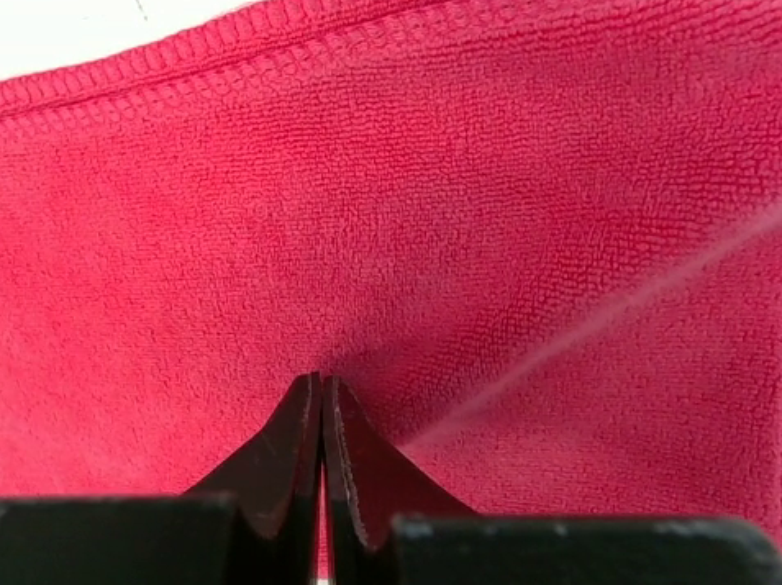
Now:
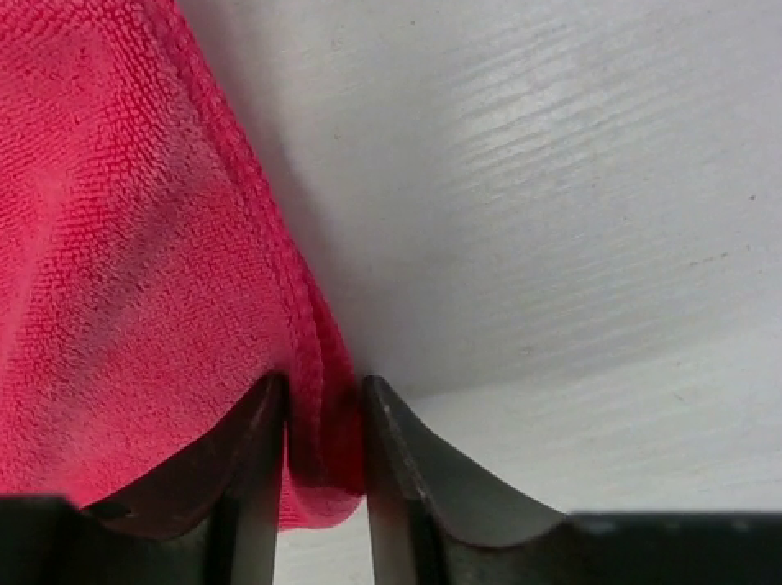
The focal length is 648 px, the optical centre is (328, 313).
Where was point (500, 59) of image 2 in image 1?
out of view
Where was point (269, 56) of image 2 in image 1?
out of view
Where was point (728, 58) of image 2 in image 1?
out of view
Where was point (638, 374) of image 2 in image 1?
out of view
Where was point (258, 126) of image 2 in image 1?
out of view
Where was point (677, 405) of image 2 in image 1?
out of view
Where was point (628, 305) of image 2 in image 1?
out of view
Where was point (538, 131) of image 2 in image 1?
out of view
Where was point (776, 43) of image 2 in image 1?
out of view
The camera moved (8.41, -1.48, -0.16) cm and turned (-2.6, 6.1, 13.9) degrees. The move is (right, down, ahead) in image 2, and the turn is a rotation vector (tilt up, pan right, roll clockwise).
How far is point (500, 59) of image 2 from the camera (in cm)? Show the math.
In image 1: out of view, so can't triangulate
Depth by eye ≈ 11.3 cm
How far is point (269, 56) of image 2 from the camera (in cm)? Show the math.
In image 1: out of view, so can't triangulate
Depth by eye ≈ 11.5 cm
